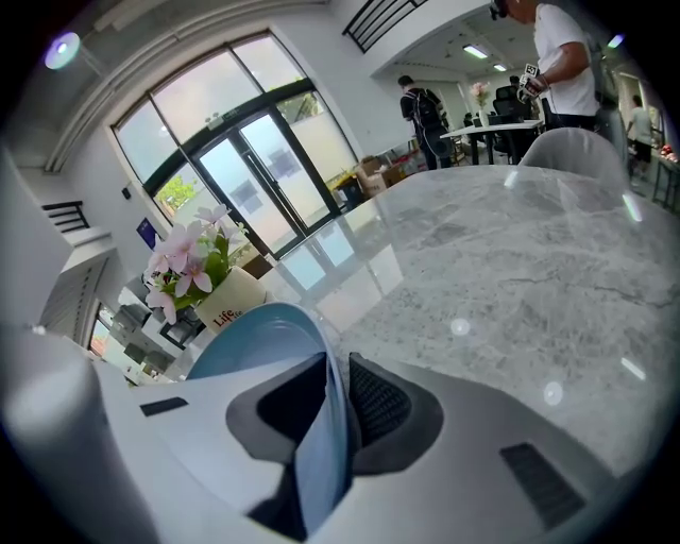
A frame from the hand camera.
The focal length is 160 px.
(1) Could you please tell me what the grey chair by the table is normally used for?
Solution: It is normally used for sitting on.
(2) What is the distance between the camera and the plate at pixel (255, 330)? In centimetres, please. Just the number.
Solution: 17
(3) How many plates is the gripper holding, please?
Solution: One plate.
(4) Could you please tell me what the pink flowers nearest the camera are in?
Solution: They are in a light-coloured pot with writing on it.
